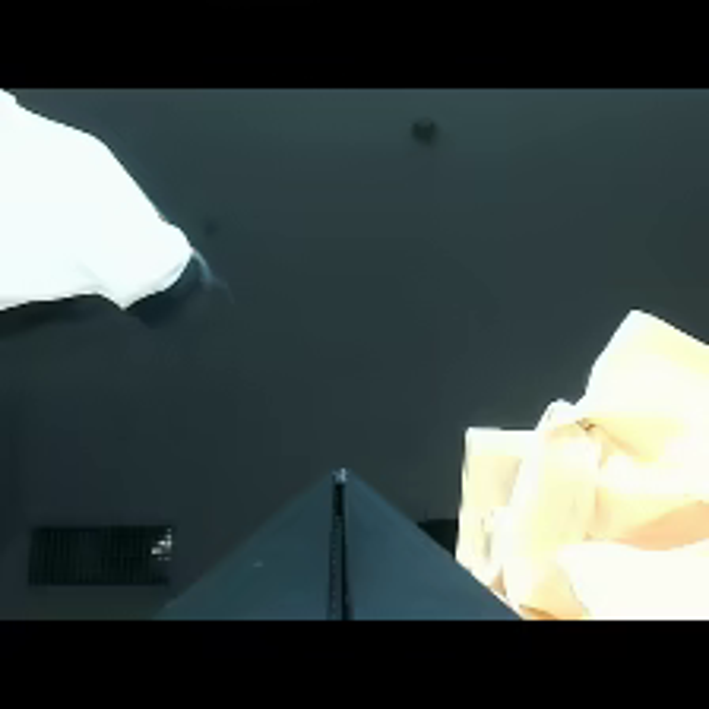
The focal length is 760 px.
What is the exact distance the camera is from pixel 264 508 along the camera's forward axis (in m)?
0.47

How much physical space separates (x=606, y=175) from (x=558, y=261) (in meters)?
0.06

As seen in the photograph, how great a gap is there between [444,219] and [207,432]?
20.3 centimetres

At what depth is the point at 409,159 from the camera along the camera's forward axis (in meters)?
0.50

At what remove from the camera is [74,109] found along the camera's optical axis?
0.57m

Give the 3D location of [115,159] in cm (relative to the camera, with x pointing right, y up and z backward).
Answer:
(-15.3, 14.8, -54.2)

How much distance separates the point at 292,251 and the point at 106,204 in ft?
0.44

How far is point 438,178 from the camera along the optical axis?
0.49m

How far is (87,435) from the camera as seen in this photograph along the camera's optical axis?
501mm

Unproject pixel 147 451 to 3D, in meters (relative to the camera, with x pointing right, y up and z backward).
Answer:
(-0.118, -0.054, -0.491)

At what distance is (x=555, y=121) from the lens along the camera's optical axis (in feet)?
1.59

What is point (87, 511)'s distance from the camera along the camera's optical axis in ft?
1.60

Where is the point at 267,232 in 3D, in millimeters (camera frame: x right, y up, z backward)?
(-42, 90, -510)

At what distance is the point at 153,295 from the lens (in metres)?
0.52

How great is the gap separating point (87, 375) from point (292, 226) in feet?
0.56

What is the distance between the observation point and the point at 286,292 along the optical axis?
1.631ft

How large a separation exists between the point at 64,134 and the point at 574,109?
1.146 feet

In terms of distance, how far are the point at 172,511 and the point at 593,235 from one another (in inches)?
12.27
